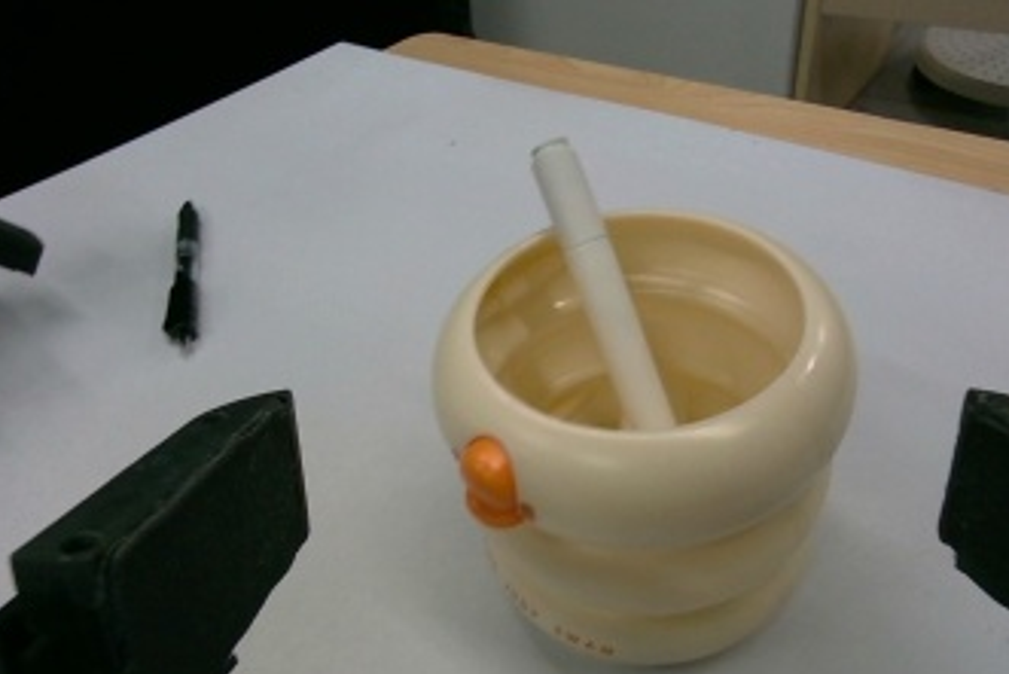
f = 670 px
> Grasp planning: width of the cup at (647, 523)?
10.1 cm.
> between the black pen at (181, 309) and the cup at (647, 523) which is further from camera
The black pen.
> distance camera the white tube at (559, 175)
17.3 cm.
